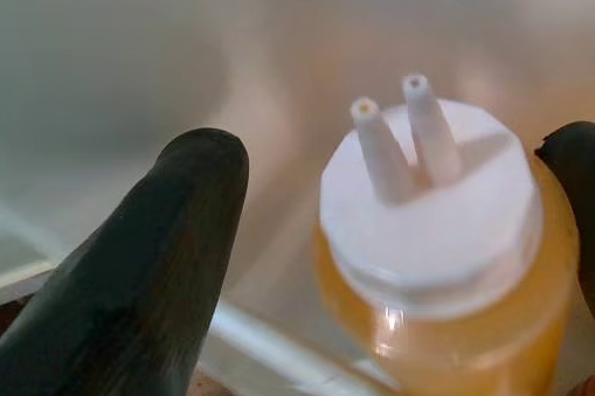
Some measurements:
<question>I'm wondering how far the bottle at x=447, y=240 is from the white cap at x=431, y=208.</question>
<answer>5 mm</answer>
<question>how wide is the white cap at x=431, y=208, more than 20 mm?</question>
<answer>Yep</answer>
